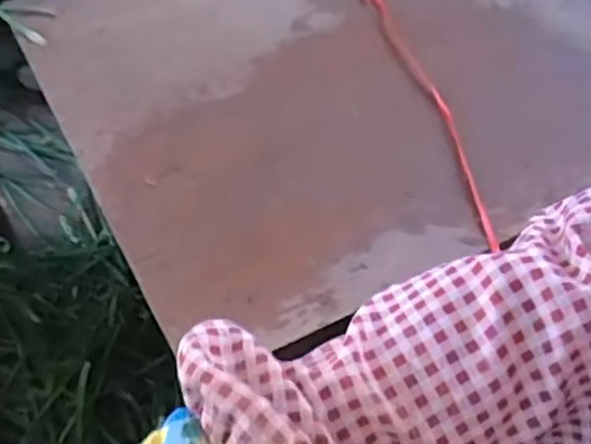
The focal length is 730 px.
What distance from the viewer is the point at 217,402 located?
0.25 meters

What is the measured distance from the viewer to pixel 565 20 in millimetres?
690

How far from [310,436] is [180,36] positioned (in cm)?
51.2

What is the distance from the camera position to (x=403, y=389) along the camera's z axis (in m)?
0.27

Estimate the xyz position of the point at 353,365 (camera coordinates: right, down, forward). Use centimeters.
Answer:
(2.2, 5.3, 26.5)

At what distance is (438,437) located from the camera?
264 mm

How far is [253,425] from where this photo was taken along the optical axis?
24.4cm

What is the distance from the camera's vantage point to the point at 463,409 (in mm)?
264

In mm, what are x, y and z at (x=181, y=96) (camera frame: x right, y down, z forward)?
(-94, -104, 641)

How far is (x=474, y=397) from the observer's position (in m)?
0.26

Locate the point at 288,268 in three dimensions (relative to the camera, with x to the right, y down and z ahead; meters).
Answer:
(-0.004, 0.034, 0.516)

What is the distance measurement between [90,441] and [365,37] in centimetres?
46.7

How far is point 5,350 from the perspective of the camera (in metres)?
0.75

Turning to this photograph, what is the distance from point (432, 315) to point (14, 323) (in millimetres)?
589

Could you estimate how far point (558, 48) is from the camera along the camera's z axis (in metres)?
0.68

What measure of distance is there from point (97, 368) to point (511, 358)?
2.060ft

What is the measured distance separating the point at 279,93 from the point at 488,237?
0.22 m
